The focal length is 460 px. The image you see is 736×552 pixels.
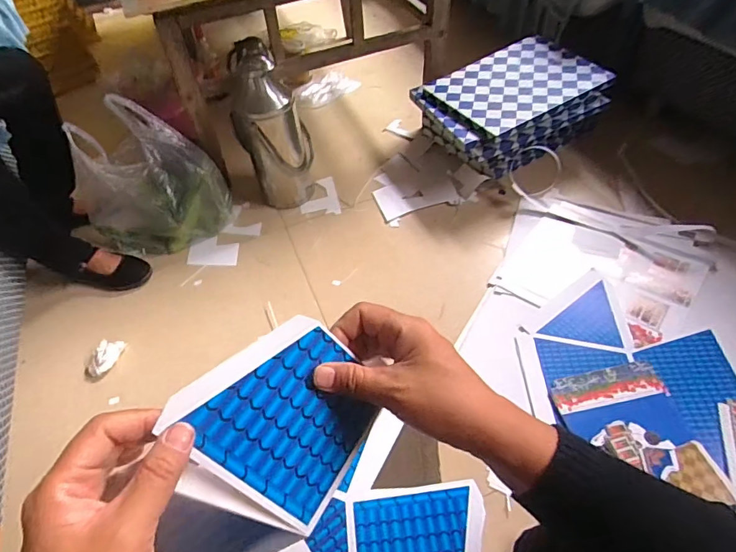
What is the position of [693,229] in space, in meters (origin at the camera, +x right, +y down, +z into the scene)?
(0.760, -0.110, 1.070)

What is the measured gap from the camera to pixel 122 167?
113.4cm

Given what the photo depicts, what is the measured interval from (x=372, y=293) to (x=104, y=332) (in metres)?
0.635

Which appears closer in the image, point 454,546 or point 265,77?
point 454,546

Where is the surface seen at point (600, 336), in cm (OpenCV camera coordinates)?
(48.3, 12.6, 95.2)

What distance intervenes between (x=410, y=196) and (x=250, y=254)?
0.467 m

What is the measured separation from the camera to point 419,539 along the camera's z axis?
450mm

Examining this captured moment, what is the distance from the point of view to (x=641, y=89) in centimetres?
125.4

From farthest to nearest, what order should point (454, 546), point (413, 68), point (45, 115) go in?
1. point (413, 68)
2. point (45, 115)
3. point (454, 546)

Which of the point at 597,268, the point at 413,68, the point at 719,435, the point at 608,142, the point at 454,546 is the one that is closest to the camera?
the point at 454,546

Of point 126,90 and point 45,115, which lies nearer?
point 45,115

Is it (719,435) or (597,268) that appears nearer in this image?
(719,435)

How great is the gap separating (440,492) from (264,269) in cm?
81.9

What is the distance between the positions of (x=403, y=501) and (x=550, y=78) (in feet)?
3.863

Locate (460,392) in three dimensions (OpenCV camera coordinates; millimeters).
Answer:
(59, 74, 293)

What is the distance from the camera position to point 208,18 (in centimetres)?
104.4

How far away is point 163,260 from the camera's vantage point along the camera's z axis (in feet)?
3.931

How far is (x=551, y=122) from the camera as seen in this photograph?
3.915ft

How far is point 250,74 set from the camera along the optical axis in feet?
3.502

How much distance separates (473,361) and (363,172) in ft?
2.281

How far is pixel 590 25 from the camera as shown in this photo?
130.4 cm

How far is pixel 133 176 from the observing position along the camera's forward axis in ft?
3.730

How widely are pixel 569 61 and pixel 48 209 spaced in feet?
4.862
